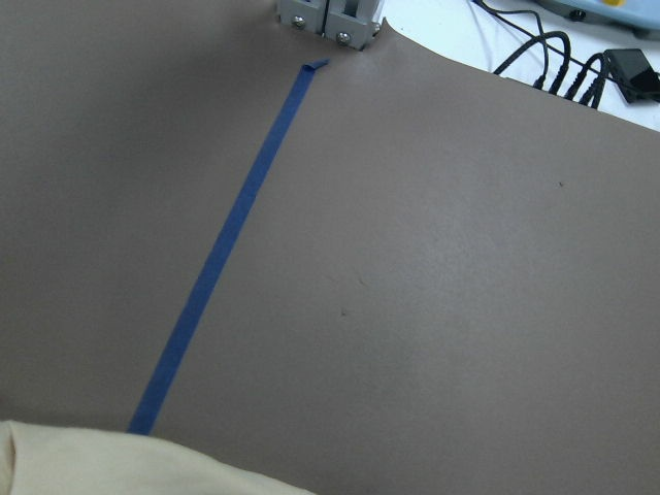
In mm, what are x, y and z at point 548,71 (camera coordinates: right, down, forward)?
(239, -192, 525)

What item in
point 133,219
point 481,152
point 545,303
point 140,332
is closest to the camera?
point 140,332

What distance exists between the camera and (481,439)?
0.24 meters

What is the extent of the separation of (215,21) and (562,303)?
29.1 cm

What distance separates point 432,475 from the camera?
22.8 cm

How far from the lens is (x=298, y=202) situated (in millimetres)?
280

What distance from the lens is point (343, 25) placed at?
0.32m

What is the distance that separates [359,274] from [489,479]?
120 millimetres

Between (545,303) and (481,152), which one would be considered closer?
(545,303)

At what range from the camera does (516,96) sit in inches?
13.68

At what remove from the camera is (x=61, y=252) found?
0.24 meters

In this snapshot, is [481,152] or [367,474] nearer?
[367,474]

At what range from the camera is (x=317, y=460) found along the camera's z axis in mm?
223

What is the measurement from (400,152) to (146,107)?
159 millimetres

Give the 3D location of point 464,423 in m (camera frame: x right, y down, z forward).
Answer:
(0.068, 0.090, 0.242)

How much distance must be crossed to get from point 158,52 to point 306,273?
17.8 centimetres

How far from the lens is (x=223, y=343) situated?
238mm

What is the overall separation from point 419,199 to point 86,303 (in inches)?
7.64

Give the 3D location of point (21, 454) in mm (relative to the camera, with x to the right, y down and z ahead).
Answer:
(-130, 88, 199)

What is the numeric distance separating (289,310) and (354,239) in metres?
0.06

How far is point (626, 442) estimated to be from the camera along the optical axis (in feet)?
0.82

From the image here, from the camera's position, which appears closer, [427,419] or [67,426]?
[67,426]

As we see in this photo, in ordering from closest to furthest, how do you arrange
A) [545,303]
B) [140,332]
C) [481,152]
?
[140,332] < [545,303] < [481,152]
